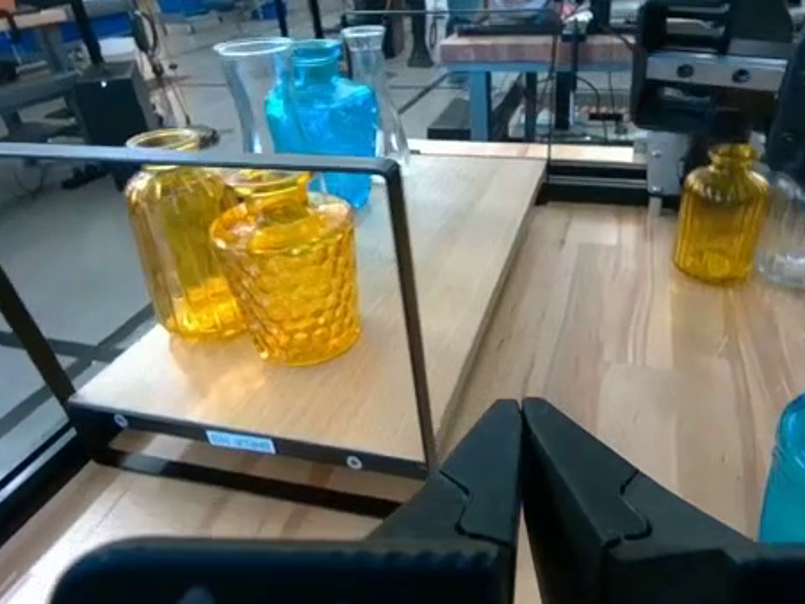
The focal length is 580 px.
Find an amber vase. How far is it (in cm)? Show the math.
Location: (722, 212)
Opposite edges: (681, 206), (764, 218)
Apparent size = √((764 − 681)² + (218 − 206)²) = 84 px
Actual size ≈ 6.1 cm
Distance from the camera = focal length × actual size ÷ apparent size = 580 × 6.1 ÷ 84 = 42.1 cm
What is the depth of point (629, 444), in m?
0.319
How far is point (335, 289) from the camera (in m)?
0.308
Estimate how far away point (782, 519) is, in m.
0.223
